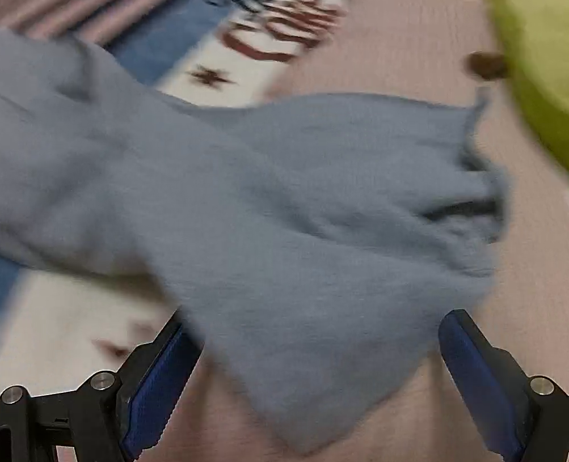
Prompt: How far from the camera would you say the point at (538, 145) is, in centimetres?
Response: 26.9

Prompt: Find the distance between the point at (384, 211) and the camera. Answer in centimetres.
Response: 15.0

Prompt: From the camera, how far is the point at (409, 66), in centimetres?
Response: 26.8

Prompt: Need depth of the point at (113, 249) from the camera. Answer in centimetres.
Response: 17.1

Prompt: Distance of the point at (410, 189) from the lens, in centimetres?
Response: 15.5

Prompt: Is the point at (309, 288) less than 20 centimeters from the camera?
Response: Yep.

